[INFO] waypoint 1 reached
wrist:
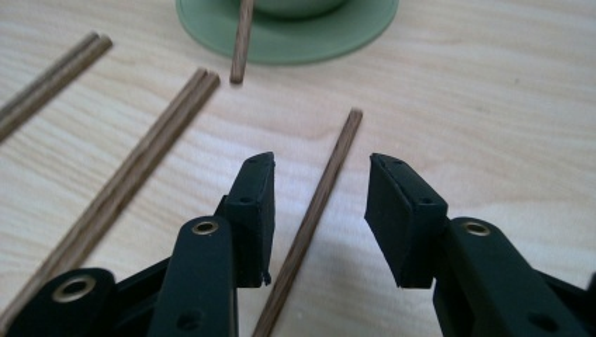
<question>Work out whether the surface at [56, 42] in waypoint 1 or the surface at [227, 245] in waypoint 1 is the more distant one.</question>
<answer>surface at [56, 42] in waypoint 1</answer>
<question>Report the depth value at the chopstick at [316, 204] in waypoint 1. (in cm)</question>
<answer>13.8</answer>
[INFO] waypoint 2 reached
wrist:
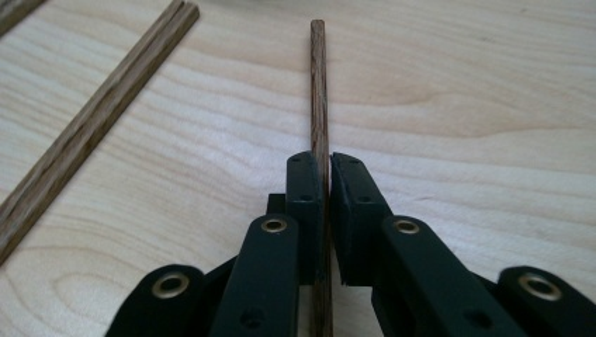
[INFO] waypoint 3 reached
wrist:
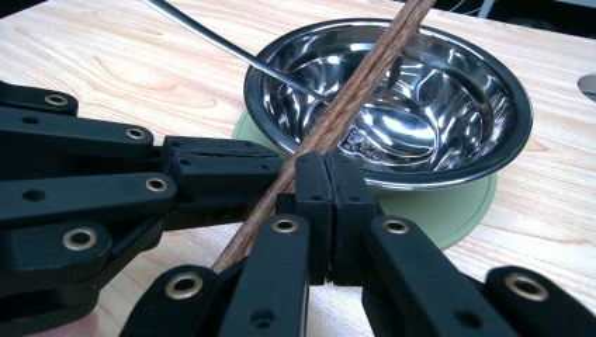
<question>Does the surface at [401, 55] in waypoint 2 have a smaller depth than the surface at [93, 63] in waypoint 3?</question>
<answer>yes</answer>
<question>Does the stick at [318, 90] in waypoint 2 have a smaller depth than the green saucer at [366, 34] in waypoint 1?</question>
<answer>yes</answer>
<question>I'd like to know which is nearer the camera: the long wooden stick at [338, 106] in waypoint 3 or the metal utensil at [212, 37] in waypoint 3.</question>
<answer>long wooden stick</answer>
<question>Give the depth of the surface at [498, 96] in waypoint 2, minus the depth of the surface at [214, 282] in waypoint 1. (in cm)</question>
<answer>8.4</answer>
